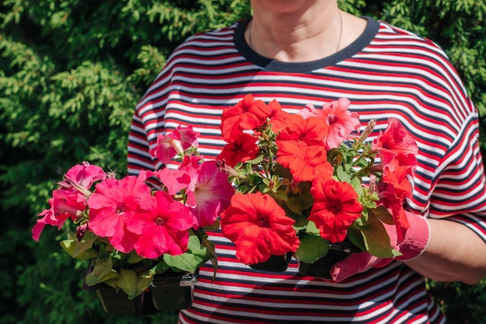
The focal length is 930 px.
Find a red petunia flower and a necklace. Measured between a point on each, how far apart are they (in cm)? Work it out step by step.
Red petunia flower: pixel (258, 228), depth ≈ 95.8 cm
Necklace: pixel (338, 40), depth ≈ 132.9 cm
Difference in the image plane ≈ 27.1 cm
Depth difference = 132.9 - 95.8 = 37.1 cm
Straight-line distance = √(difference in the image plane² + depth difference²) = √(27.1² + 37.1²) = 45.9 cm
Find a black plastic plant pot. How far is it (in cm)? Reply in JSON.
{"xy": [328, 260], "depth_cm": 108.4}
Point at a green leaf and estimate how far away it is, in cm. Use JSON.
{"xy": [376, 240], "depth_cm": 102.0}
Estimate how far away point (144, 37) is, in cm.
175.9
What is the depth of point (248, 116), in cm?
103.0
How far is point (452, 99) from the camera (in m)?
1.284
